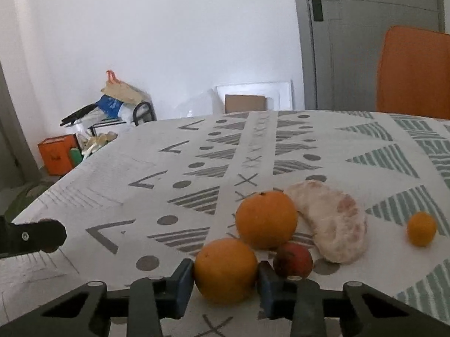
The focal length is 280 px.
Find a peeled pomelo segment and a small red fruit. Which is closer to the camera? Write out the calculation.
Peeled pomelo segment: pixel (333, 225), depth ≈ 18.4 cm
Small red fruit: pixel (292, 260), depth ≈ 15.0 cm
Compare the depths: 15.0 < 18.4
Closer to the camera: small red fruit
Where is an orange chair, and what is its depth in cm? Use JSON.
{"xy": [443, 76], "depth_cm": 49.7}
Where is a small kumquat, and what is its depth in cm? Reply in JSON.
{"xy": [421, 229], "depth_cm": 16.1}
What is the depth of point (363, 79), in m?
1.351
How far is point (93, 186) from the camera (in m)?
0.316
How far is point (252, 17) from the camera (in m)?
1.332
